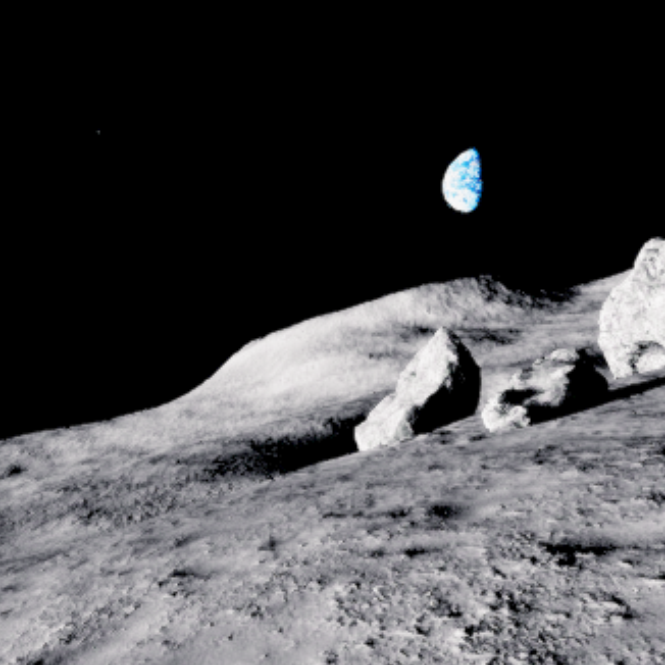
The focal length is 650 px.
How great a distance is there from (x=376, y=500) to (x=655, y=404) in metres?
5.93

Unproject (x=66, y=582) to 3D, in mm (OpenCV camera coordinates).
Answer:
(-3567, 3375, 8043)

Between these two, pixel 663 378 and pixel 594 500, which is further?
pixel 663 378

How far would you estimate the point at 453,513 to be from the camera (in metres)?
6.47

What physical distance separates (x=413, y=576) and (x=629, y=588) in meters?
1.54

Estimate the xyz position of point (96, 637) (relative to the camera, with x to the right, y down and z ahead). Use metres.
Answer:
(-1.96, 2.56, 5.00)

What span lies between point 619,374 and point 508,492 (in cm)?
2502

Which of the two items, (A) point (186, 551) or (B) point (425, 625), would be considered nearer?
(B) point (425, 625)

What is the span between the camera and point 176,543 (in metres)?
8.84

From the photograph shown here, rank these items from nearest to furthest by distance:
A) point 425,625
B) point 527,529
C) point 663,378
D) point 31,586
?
point 425,625 < point 527,529 < point 31,586 < point 663,378

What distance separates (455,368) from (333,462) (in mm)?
16849

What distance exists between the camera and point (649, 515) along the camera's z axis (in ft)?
15.8

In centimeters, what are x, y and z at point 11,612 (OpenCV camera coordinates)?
(-379, 334, 698)

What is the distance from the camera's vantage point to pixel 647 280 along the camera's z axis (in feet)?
101

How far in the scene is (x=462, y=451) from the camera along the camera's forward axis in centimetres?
1193

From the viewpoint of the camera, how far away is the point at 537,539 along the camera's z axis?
4861 mm

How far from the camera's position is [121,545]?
10147 millimetres

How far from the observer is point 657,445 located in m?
7.62

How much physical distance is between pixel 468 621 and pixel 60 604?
16.8 ft

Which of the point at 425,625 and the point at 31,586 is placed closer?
the point at 425,625

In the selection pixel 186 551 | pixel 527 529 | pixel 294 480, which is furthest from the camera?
pixel 294 480

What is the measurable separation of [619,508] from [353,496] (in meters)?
4.68

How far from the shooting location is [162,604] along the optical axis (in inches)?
218
